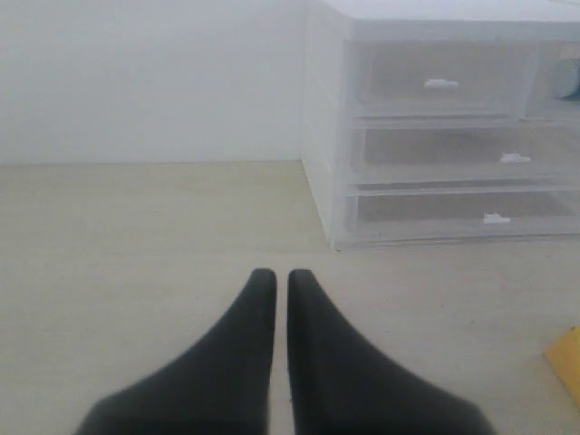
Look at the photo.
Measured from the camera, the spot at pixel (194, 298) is 0.411 m away.
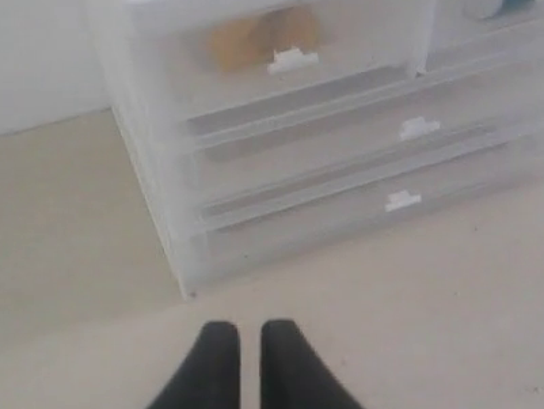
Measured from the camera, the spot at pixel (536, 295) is 0.489 m away.
